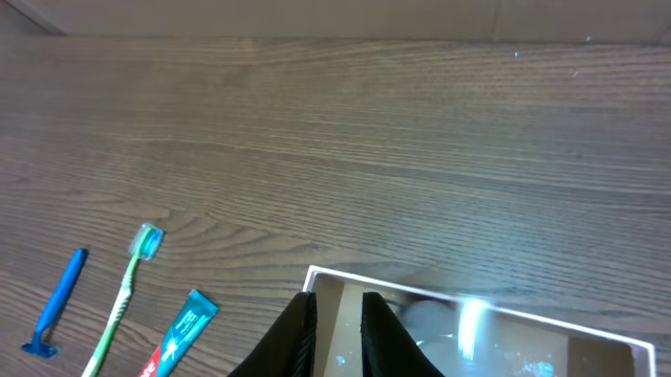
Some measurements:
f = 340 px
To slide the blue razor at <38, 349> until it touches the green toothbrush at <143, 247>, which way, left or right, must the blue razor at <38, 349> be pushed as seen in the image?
right
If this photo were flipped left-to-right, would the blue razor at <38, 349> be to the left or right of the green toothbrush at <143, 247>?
right
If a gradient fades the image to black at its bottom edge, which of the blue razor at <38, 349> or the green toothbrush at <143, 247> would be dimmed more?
the blue razor
